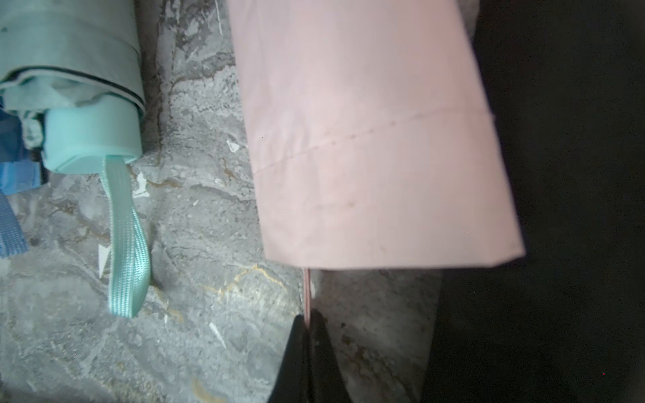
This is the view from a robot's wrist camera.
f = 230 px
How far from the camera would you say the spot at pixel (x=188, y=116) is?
11.6 cm
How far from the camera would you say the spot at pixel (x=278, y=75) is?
7.0 cm
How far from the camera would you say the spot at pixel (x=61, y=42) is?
8.6 cm
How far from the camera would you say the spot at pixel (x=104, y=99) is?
9.5 cm
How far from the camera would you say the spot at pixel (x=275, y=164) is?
7.4 cm
